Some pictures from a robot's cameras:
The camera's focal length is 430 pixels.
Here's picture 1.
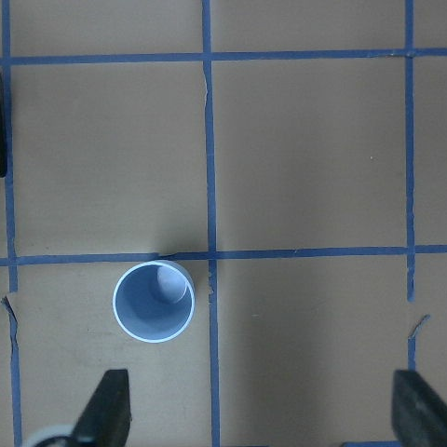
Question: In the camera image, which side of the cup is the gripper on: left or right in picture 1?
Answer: Right.

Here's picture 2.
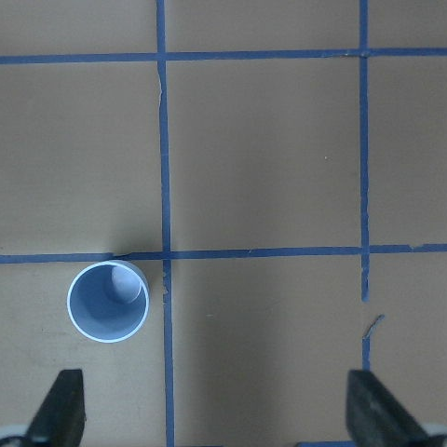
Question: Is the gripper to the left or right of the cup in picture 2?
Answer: Right.

